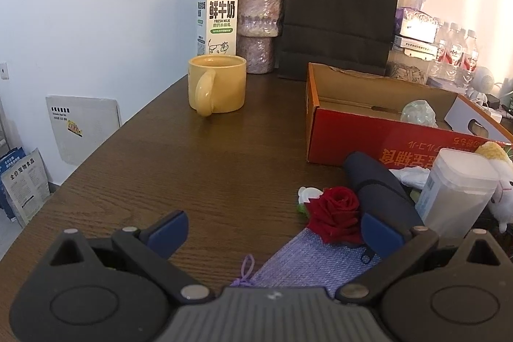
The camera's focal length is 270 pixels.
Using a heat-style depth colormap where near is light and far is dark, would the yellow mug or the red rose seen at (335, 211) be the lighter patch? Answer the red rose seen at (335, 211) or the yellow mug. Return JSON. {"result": "the red rose"}
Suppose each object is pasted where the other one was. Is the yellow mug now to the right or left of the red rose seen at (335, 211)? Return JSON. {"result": "right"}
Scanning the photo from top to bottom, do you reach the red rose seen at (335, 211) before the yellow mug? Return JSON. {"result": "no"}
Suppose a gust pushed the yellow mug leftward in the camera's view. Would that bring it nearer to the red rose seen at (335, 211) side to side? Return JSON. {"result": "no"}
